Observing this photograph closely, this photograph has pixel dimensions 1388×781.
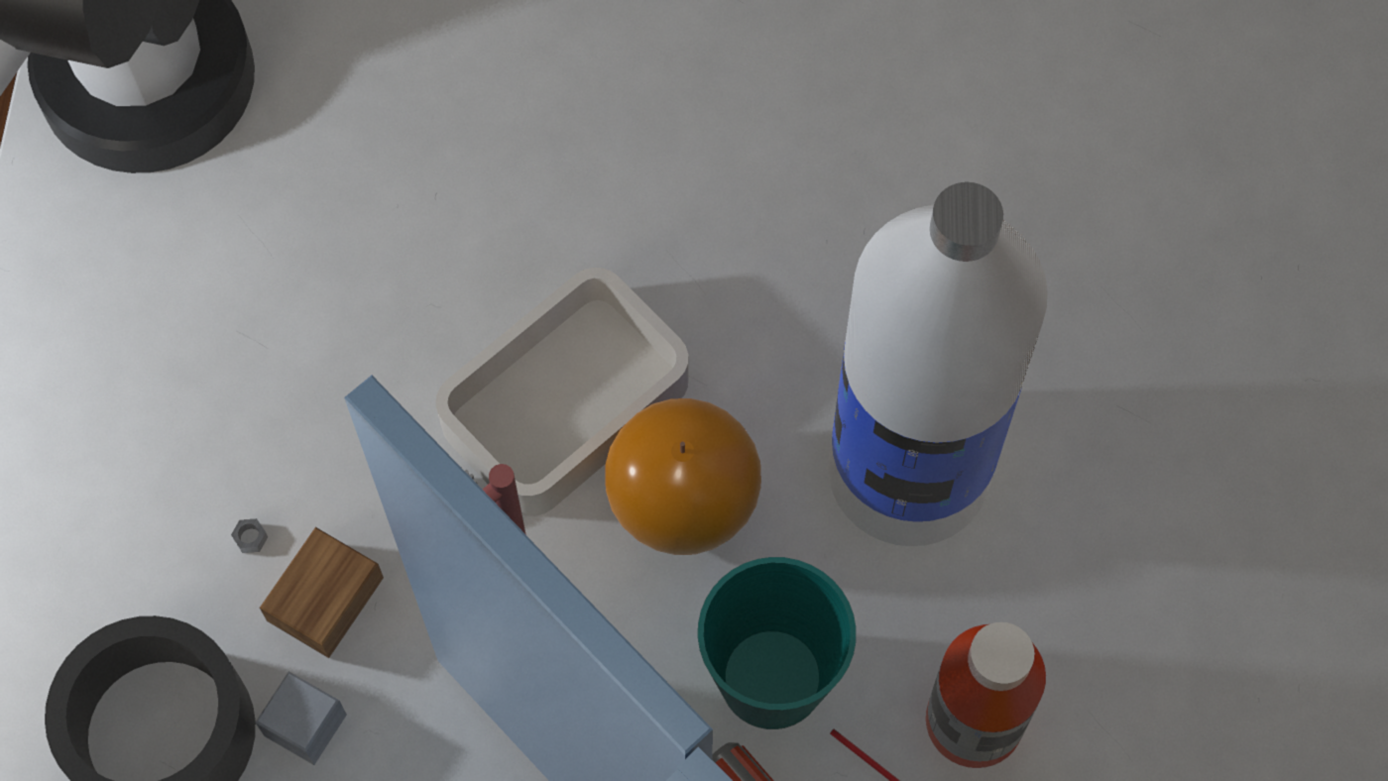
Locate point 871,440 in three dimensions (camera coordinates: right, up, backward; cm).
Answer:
(8.7, -2.4, -119.4)

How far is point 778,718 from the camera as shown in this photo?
1.221 meters

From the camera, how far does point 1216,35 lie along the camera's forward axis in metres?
1.427

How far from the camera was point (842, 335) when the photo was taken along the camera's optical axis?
135.5 cm

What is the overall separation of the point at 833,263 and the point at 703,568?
7.63 inches

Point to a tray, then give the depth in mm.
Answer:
(562, 387), 1340 mm

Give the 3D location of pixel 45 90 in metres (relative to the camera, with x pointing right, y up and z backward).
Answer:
(-0.364, 0.168, -1.374)

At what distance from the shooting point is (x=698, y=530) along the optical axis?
1253 millimetres

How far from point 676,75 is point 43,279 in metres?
0.377

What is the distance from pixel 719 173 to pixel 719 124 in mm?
32

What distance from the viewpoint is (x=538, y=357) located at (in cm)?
134.7

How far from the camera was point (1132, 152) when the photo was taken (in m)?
1.398

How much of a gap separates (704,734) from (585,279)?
483 mm

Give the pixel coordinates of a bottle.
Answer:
[933,366]

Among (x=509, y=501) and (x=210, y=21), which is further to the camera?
(x=210, y=21)

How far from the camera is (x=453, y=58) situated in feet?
4.663

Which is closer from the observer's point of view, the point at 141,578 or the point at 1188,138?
the point at 141,578

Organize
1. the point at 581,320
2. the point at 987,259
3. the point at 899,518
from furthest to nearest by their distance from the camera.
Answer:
the point at 581,320 > the point at 899,518 > the point at 987,259

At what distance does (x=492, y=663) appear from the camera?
1124 mm
